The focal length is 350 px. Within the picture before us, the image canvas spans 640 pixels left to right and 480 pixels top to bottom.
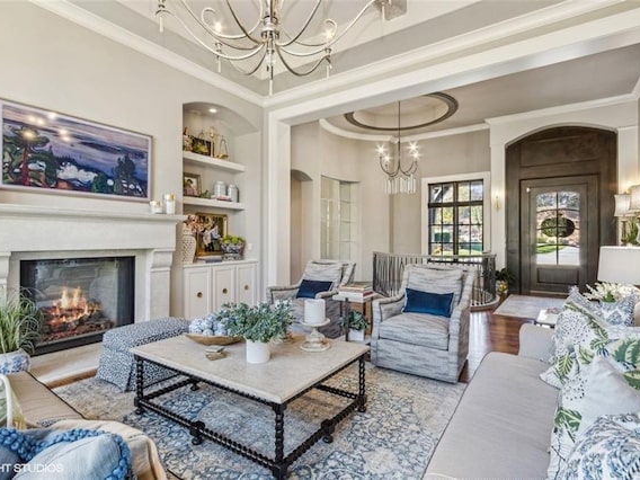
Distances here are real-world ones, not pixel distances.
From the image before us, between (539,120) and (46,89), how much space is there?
7599 mm

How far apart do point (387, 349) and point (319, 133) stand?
16.9 ft

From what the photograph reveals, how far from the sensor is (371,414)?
8.03 feet

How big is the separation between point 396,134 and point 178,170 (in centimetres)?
580

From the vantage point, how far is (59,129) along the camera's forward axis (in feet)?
11.2

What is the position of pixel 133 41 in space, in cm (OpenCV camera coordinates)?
(-203, -217, 393)

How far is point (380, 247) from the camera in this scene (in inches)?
349

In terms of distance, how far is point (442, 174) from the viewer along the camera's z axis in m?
8.41

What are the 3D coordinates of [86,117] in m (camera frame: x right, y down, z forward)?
(-2.33, -1.22, 3.61)

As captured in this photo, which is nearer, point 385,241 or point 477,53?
point 477,53

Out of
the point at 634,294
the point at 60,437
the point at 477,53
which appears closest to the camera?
the point at 60,437

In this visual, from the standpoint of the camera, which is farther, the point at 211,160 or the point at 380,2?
the point at 211,160

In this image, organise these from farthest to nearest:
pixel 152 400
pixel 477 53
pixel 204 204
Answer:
pixel 204 204 → pixel 477 53 → pixel 152 400

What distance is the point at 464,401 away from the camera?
168cm

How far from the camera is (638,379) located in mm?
1223

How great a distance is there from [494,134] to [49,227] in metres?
7.57

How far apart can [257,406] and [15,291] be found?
8.15ft

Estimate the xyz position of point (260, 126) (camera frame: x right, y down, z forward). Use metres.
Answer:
(-0.91, -1.74, 5.49)

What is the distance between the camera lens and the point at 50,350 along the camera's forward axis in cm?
357

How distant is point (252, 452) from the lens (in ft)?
6.17

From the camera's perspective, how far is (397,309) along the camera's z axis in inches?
137

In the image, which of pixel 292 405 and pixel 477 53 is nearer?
pixel 292 405

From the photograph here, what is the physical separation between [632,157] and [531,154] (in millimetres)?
1761
